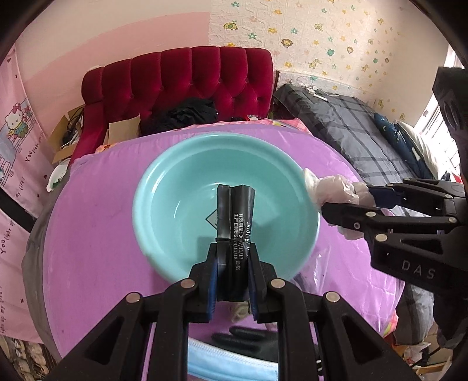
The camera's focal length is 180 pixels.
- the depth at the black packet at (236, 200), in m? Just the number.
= 0.12
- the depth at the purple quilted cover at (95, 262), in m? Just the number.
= 0.25
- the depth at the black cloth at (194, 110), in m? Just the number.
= 0.86
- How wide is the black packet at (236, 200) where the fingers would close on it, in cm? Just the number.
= 2
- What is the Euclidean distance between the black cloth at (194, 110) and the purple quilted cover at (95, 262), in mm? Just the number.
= 861
